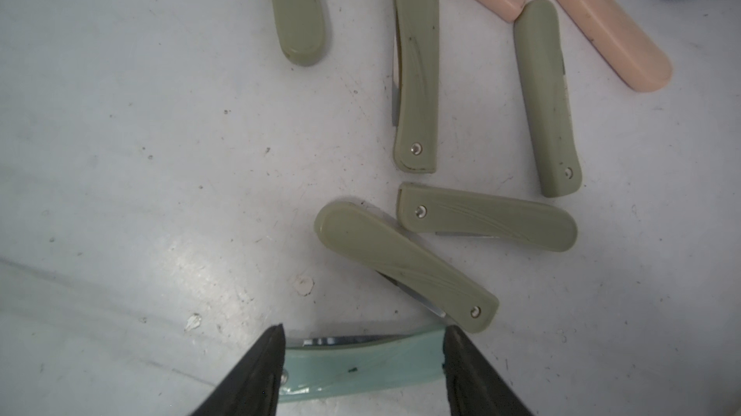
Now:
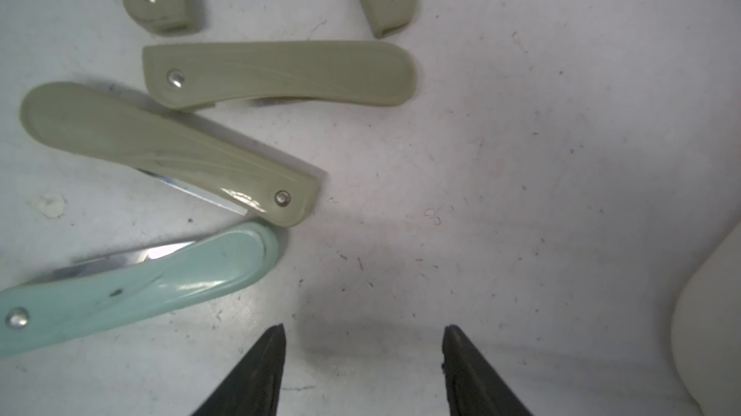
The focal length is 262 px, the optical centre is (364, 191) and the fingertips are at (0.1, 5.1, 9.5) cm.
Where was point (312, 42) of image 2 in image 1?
[513, 201]
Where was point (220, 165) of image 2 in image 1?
[441, 282]
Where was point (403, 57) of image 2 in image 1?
[569, 220]
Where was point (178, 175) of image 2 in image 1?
[412, 285]
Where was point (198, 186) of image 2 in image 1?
[423, 295]
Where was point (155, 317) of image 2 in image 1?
[375, 392]
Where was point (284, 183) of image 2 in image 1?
[479, 301]
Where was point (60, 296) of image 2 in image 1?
[312, 363]
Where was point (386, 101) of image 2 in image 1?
[553, 250]
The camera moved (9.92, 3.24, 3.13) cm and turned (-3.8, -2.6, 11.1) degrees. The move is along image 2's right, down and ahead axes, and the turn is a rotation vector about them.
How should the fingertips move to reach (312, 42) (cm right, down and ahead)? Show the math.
In image 1: (513, 201)
Lens distortion: small
With the camera's turn undone = (513, 201) rotated by (3.8, 2.6, -11.1) degrees = (527, 153)
Parallax in x = 527 - 312 = 215 px
Pixels from centre = 527 - 364 = 163 px
Depth = (focal length × move right - pixels from centre × move ahead) / parallax = (262 × 9.92 - 163 × 3.13) / 215 = (2599.04 - 510.19) / 215 = 2088.85 / 215 = 9.7 cm
Right of the camera ≈ -1.9 cm
Down from the camera ≈ -5.1 cm
Offset = (right, down, depth) - fingertips = (-1.9, -5.1, 9.7) - (0.1, 5.1, 9.5) = (-2.0, -10.2, 0.2) cm
If I closed now, would that point be between the fingertips? no
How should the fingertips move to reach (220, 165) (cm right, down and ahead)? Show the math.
In image 1: (441, 282)
Lens distortion: small
With the camera's turn undone = (441, 282) rotated by (3.8, 2.6, -11.1) degrees = (467, 247)
Parallax in x = 467 - 220 = 247 px
Pixels from centre = 467 - 364 = 103 px
Depth = (focal length × move right - pixels from centre × move ahead) / parallax = (262 × 9.92 - 103 × 3.13) / 247 = (2599.04 - 322.39) / 247 = 2276.65 / 247 = 9.2 cm
Right of the camera = (x - centre x) × depth / focal length = (220 - 364) × 9.2 / 262 = -5.1 cm
Down from the camera = (y - centre y) × depth / focal length = (165 - 191) × 9.2 / 262 = -0.9 cm
Offset = (right, down, depth) - fingertips = (-5.1, -0.9, 9.2) - (0.1, 5.1, 9.5) = (-5.2, -6.0, -0.3) cm
If I closed now, would that point be between the fingertips? no
